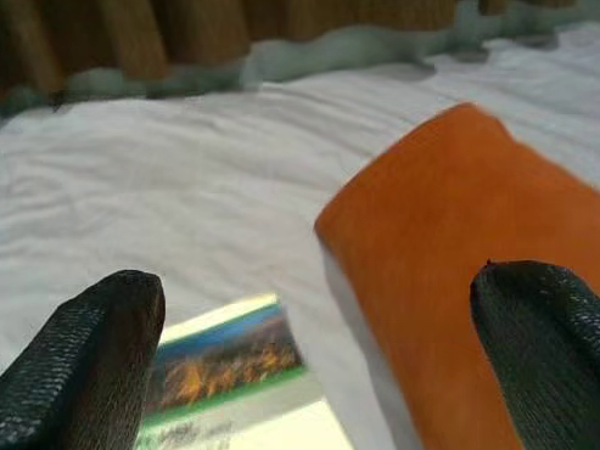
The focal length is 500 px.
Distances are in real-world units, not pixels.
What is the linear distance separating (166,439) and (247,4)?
763 millimetres

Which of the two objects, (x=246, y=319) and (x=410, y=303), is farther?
(x=246, y=319)

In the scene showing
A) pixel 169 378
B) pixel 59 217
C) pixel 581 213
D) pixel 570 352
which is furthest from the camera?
pixel 59 217

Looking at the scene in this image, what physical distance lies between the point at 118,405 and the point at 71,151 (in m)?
0.837

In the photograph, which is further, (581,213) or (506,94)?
(506,94)

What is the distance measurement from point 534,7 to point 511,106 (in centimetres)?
30.8

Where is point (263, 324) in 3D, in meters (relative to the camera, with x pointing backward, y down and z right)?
(-0.486, 0.099, -0.036)

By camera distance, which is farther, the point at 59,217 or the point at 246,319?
the point at 59,217

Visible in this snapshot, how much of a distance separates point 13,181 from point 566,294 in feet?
2.779

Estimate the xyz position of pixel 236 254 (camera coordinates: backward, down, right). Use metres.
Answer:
(-0.581, 0.036, -0.075)

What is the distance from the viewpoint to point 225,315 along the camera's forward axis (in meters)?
0.499

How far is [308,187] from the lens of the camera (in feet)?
2.237

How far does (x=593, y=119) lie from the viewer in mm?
789

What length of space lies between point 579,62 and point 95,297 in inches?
41.60

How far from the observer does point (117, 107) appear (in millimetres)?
898

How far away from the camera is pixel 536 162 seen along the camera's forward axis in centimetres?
42.6

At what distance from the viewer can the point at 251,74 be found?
981 millimetres

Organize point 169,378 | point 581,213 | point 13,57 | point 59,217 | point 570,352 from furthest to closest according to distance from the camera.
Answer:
point 13,57
point 59,217
point 169,378
point 581,213
point 570,352

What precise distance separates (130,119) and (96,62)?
0.136 metres

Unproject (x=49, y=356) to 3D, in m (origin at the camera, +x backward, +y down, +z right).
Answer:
(-0.065, 0.018, -0.034)

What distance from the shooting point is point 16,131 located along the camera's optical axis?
0.869 m

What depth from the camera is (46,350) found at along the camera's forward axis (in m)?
0.066

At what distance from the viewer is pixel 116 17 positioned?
0.817 meters
